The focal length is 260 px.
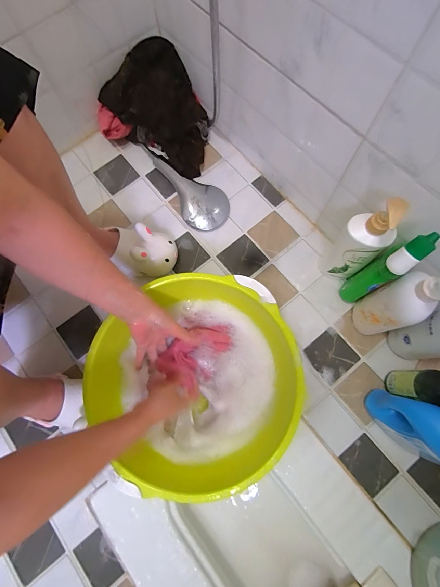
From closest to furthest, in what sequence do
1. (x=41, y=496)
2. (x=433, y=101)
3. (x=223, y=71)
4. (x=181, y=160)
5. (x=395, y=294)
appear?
(x=41, y=496) < (x=433, y=101) < (x=395, y=294) < (x=223, y=71) < (x=181, y=160)

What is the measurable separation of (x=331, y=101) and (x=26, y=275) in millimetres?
739

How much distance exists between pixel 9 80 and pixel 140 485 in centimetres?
53.2

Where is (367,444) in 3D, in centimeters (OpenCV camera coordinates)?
(30.4, 31.1, 52.9)

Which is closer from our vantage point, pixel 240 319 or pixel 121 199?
pixel 240 319

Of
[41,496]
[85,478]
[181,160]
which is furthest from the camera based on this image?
[181,160]

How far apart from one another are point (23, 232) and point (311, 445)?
0.61 meters

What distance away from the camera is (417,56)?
319 mm

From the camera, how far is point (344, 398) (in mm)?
555

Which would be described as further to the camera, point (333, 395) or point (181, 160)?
point (181, 160)

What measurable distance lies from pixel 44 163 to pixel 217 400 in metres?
0.48

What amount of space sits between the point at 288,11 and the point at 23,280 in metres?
0.74

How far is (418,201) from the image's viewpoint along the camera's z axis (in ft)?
1.36

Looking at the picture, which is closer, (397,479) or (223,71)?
(397,479)

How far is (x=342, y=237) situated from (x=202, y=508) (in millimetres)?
692

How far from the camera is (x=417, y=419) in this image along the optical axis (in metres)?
0.42

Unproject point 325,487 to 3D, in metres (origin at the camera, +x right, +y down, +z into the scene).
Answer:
(0.214, 0.393, 0.515)

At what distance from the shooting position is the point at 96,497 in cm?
51.6

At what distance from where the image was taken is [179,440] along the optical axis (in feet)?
1.69

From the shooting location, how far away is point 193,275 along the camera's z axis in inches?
19.25

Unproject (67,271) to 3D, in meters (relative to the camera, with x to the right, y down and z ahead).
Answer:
(-0.203, -0.028, 0.353)

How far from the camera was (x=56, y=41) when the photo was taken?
0.59 metres

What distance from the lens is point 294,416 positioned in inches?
16.24
